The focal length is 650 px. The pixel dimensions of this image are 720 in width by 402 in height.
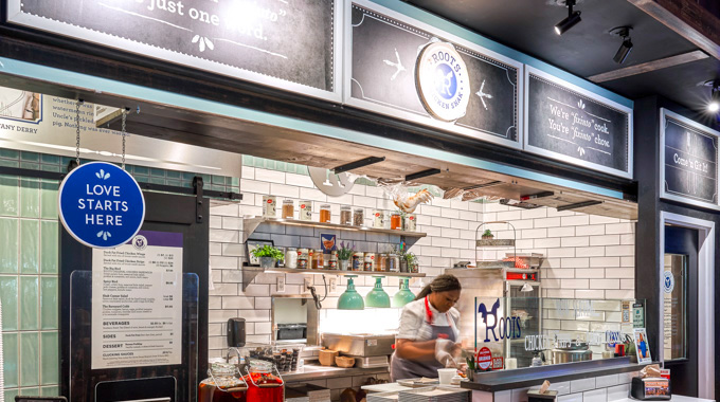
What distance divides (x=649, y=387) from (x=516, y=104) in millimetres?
2128

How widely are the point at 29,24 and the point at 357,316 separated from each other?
20.2 feet

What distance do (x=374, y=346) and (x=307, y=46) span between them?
479 cm

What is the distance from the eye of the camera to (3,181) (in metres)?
4.04

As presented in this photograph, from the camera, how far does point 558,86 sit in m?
4.32

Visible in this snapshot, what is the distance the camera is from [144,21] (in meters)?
2.39

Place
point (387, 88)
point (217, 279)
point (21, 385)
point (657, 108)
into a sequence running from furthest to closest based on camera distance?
point (217, 279) > point (657, 108) > point (21, 385) > point (387, 88)

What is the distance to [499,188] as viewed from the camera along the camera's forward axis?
14.3 ft

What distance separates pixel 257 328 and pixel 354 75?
4336 millimetres

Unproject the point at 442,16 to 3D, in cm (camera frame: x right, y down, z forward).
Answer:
(45, -101, 356)

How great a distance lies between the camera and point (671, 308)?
5.67 meters

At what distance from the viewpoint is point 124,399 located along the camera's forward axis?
4.13 metres

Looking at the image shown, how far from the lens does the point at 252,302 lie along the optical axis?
680cm

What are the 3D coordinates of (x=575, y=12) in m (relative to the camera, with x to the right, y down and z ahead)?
(1.11, -0.98, 3.36)

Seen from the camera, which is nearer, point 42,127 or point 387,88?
point 387,88

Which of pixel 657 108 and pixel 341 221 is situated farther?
pixel 341 221

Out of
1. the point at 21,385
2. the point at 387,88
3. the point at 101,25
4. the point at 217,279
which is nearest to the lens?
the point at 101,25

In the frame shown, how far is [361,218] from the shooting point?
24.9 feet

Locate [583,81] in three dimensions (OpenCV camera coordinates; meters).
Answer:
(1.58, -0.84, 4.60)

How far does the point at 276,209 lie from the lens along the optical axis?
717cm

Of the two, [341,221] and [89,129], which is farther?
[341,221]

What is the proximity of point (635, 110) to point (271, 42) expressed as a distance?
11.3 feet

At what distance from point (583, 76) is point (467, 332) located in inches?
136
